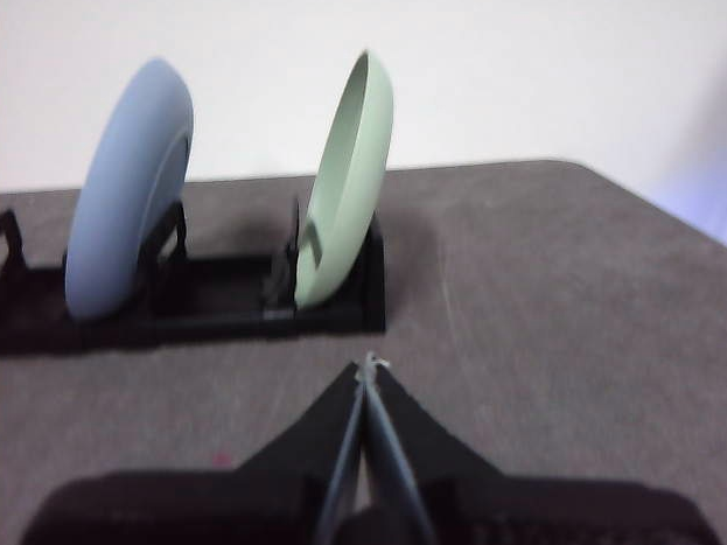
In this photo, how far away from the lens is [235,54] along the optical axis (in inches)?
26.31

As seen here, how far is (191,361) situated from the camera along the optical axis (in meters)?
0.373

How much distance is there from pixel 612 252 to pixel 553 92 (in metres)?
0.324

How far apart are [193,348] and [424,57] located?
0.502 m

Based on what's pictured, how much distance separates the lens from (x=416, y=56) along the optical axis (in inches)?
27.29

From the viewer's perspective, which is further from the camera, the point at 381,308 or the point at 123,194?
the point at 381,308

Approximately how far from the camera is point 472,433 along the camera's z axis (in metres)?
0.305

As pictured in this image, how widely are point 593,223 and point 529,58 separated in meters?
0.271

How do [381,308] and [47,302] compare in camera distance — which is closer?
[381,308]

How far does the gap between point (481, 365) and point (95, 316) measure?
10.49 inches

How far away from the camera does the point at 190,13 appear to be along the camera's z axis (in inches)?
25.17

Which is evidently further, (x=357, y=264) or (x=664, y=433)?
(x=357, y=264)

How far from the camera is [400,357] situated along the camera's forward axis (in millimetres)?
371

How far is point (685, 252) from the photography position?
501 mm

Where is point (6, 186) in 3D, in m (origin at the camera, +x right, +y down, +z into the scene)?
(-0.479, -0.116, 0.715)

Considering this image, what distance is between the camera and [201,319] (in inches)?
15.19

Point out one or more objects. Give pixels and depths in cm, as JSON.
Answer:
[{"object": "rack", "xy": [222, 302], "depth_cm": 43.3}, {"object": "green plate", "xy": [350, 174], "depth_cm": 30.9}, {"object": "blue plate", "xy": [128, 186], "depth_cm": 31.6}]

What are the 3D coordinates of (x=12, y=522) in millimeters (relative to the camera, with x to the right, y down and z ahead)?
(-173, 123, 260)
